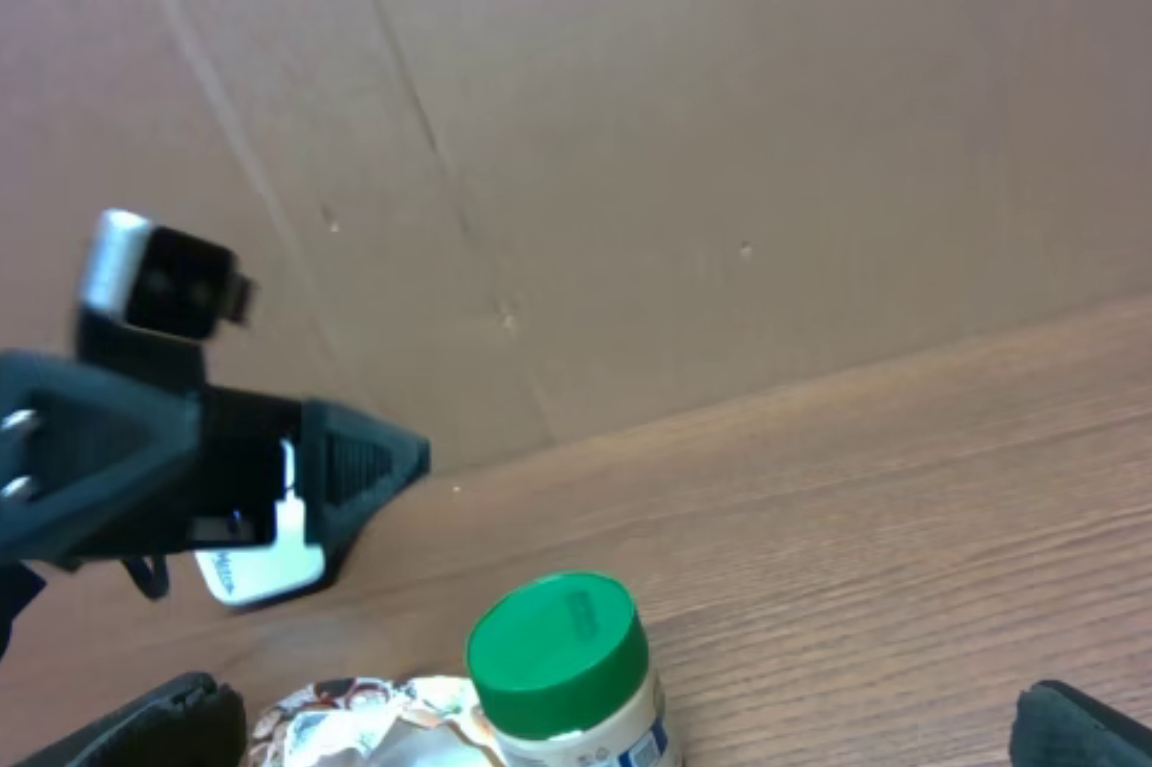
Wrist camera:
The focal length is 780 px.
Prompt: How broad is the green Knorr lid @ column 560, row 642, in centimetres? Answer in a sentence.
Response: Measured across, the green Knorr lid @ column 560, row 642 comes to 6.2 cm.

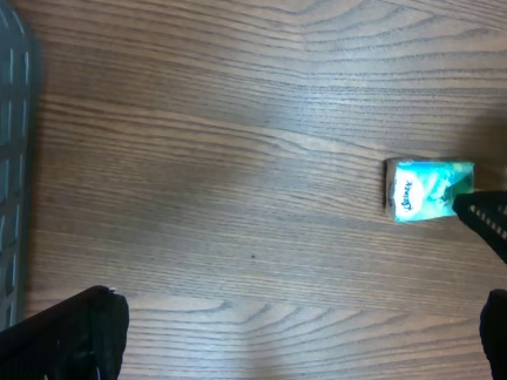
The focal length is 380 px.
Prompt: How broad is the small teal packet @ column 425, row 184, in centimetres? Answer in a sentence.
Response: Measured across, the small teal packet @ column 425, row 184 comes to 5.0 cm.

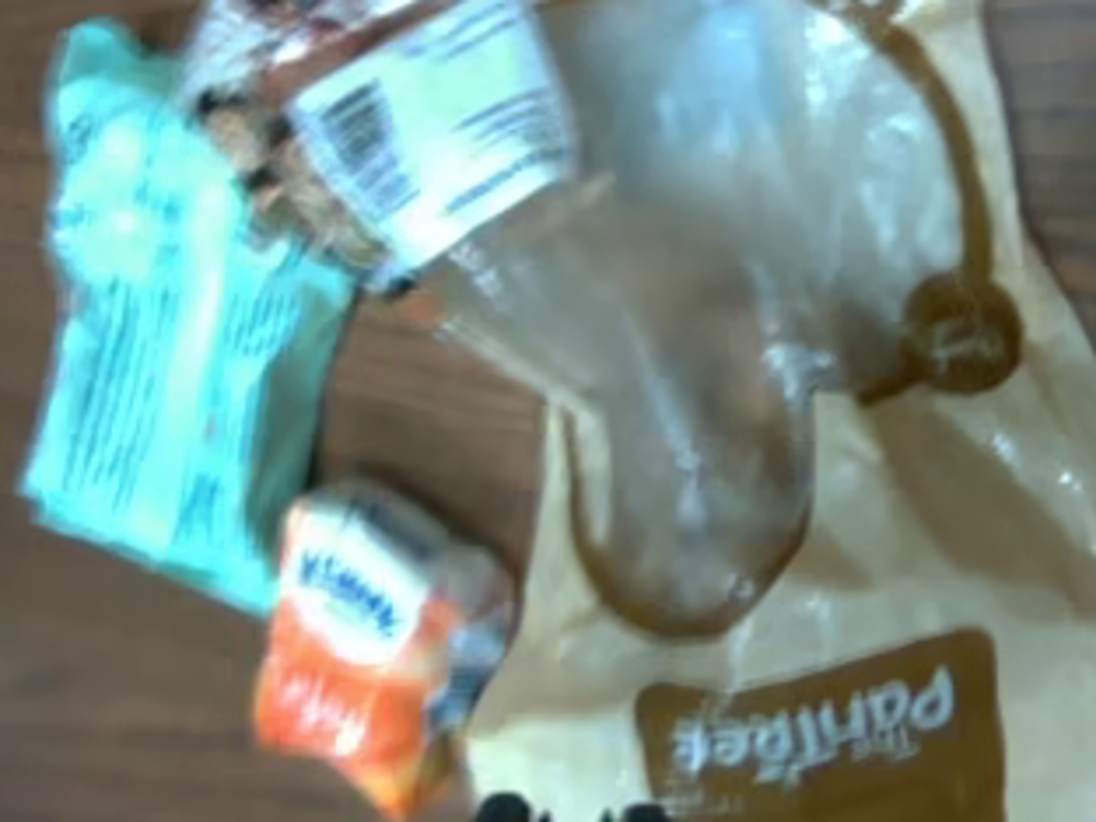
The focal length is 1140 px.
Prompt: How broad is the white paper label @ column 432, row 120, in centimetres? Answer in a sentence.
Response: Measured across, the white paper label @ column 432, row 120 comes to 4.6 cm.

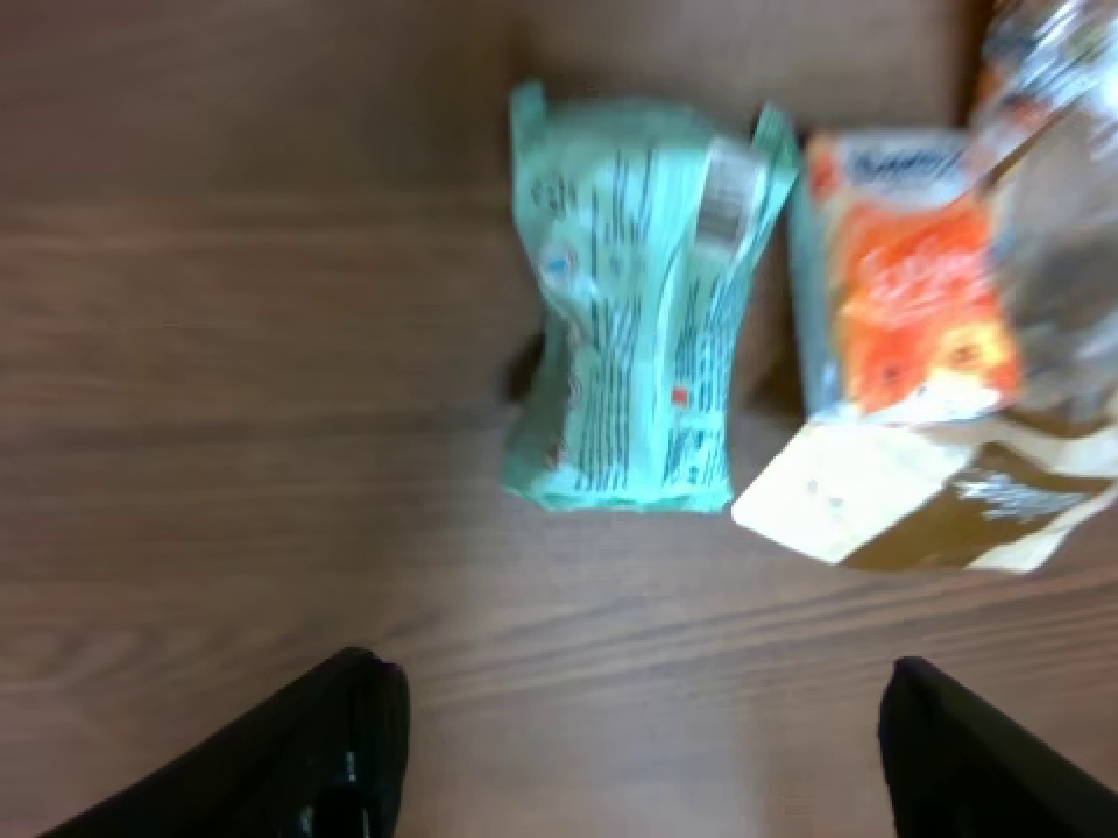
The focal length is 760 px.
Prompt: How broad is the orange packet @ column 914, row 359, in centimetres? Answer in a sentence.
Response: Measured across, the orange packet @ column 914, row 359 comes to 4.7 cm.

